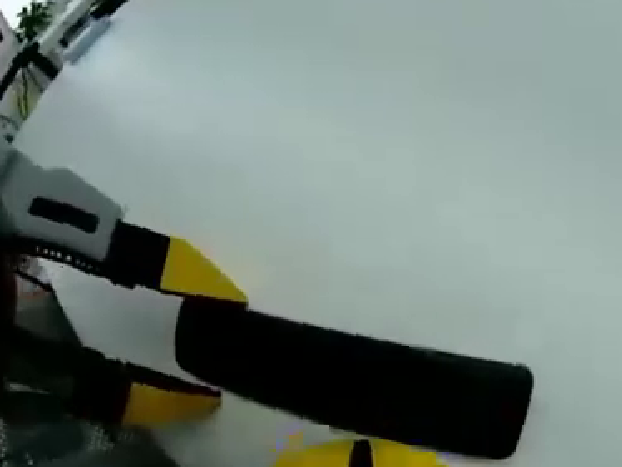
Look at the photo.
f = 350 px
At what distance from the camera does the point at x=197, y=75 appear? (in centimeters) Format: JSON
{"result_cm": 27}
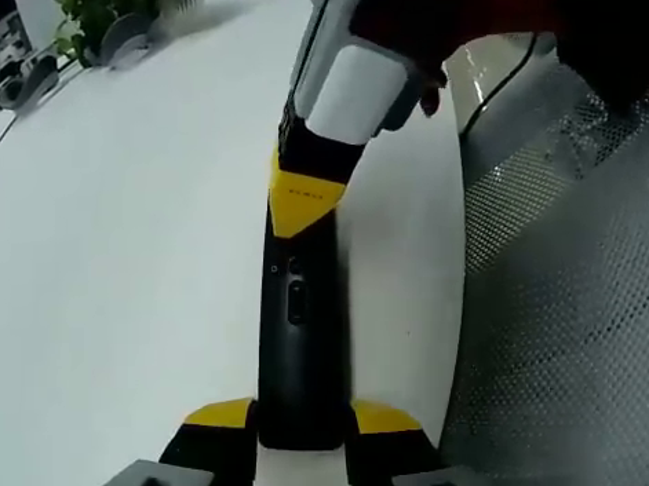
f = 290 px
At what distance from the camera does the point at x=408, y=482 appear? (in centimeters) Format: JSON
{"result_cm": 6}
